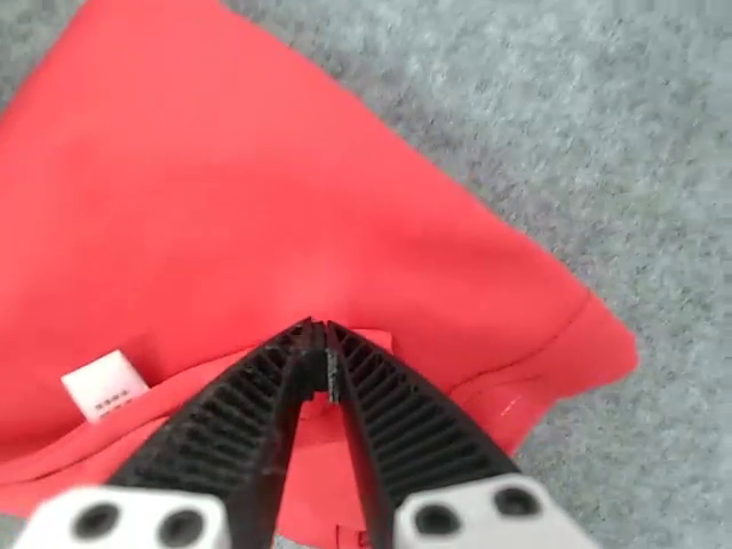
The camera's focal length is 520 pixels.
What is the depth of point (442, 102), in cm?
16.2
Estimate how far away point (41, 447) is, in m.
0.15
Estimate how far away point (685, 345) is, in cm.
19.0
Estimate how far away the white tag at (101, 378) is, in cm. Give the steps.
True span ≈ 1.5 cm
Edges: (92, 363), (118, 407)
Span in pixels = √((118 - 92)² + (407 - 363)²) = 51 px
Distance = focal length · true span / span in pixels = 520 · 1.5 / 51 = 15.3 cm
